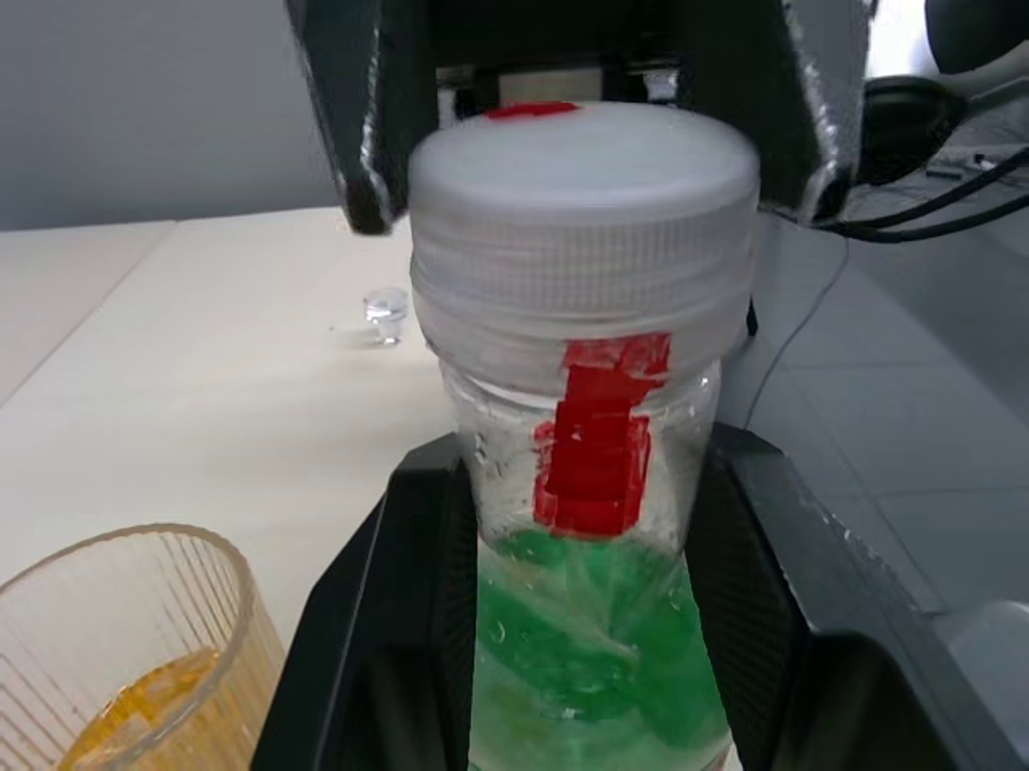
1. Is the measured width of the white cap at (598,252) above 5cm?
No.
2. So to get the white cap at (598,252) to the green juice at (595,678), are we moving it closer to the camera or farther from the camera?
Farther.
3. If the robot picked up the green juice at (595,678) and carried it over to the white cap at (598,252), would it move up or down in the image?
Up.
